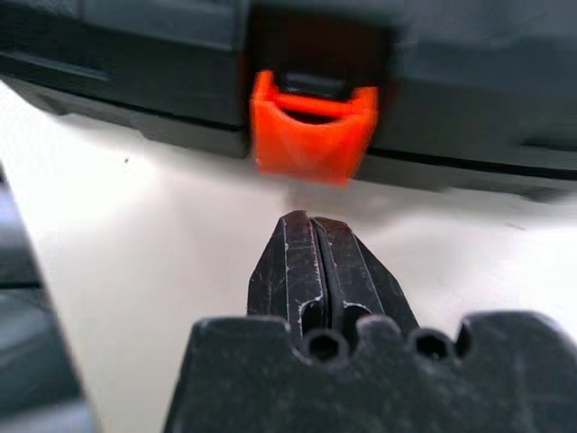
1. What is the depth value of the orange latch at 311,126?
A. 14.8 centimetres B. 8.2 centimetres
B.
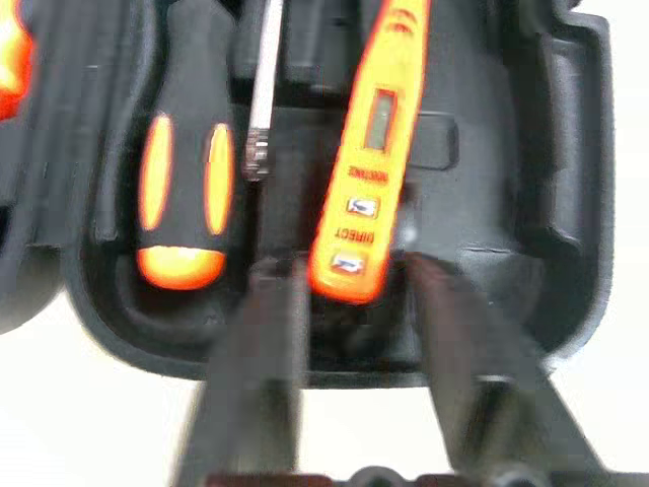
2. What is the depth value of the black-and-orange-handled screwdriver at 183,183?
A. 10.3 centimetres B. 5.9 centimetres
A.
